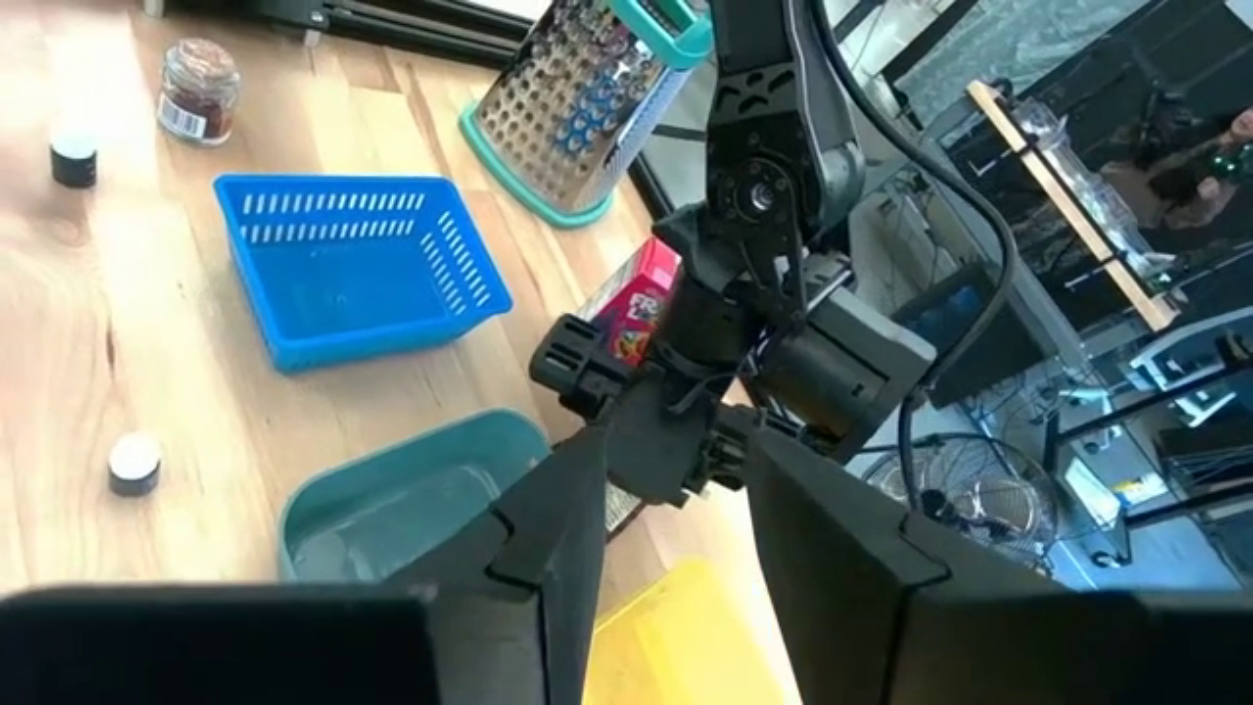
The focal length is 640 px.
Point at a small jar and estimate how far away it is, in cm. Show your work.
Location: (198, 75)
Opposite edges: (191, 139), (207, 40)
Apparent size = √((207 - 191)² + (139 - 40)²) = 100 px
Physical size ≈ 6.1 cm
Distance = focal length × physical size / apparent size = 640 × 6.1 / 100 = 39.0 cm
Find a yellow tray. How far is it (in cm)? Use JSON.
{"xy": [676, 653], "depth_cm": 43.1}
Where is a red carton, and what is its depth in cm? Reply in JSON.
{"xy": [623, 306], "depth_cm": 43.8}
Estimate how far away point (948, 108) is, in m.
2.861
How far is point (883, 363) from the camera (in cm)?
28.7
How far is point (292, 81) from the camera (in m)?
0.491
